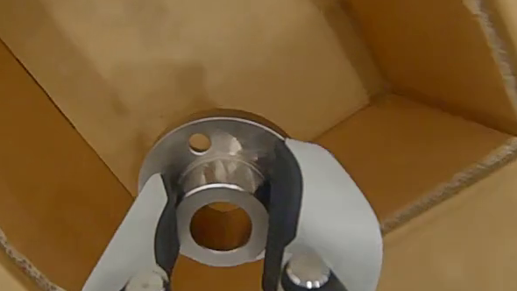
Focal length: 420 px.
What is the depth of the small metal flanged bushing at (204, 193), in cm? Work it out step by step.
Physical size: about 4.4 cm
Opposite edges: (193, 259), (219, 116)
Size in pixels = sqrt((219 - 193)^2 + (259 - 116)^2) = 145 px
Distance = focal length * physical size / size in pixels = 420 * 4.4 / 145 = 12.7 cm
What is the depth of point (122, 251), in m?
0.097
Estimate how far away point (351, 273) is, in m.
0.090
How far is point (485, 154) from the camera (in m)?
0.189
